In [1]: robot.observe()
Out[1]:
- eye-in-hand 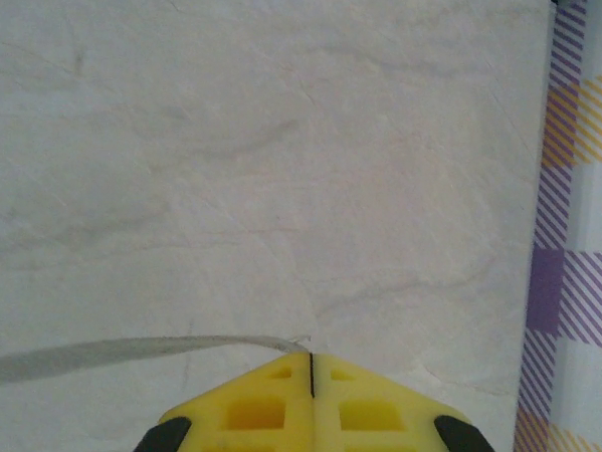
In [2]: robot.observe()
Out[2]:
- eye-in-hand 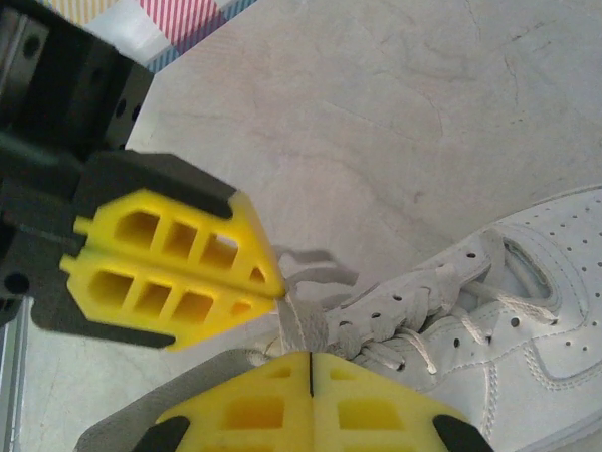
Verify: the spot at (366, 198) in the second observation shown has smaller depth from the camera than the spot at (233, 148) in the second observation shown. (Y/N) Y
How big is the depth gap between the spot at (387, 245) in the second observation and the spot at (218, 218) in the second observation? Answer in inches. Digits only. 6.1
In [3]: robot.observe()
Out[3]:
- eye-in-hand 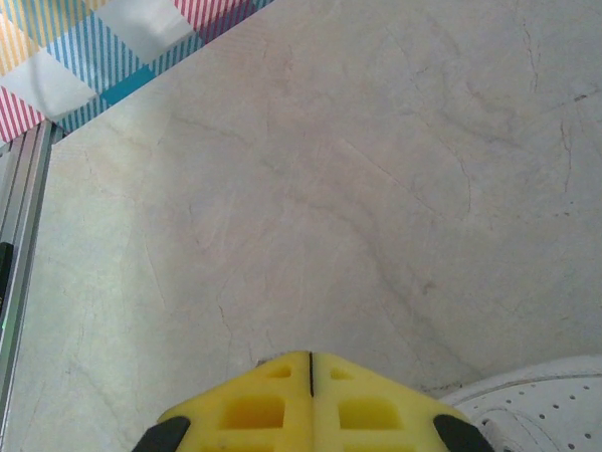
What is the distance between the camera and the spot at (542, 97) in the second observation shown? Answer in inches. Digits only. 10.8
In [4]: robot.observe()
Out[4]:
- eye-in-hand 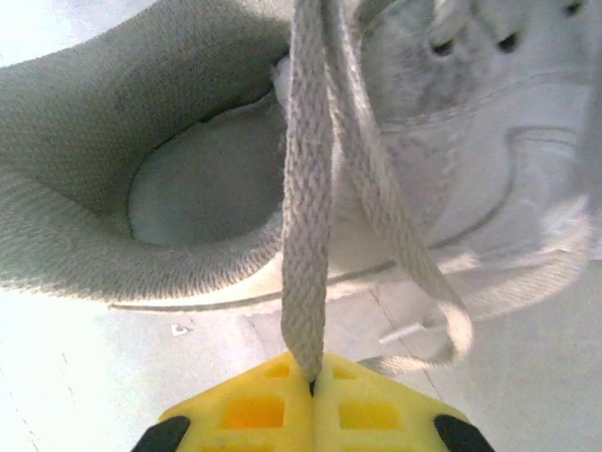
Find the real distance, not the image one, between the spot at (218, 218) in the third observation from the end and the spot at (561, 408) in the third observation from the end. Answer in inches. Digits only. 6.2
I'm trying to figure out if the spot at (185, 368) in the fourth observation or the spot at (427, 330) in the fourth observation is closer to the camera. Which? spot at (427, 330) in the fourth observation
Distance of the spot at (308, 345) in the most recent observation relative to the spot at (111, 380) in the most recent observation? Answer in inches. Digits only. 6.1
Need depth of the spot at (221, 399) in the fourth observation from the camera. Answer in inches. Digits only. 2.8
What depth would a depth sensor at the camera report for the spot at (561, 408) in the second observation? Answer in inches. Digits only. 6.2
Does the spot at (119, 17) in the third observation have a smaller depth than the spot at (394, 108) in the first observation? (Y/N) N
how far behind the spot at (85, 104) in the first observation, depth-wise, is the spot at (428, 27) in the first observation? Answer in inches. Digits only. 3.7
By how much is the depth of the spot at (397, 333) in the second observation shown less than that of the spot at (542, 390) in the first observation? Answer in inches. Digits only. 10.0
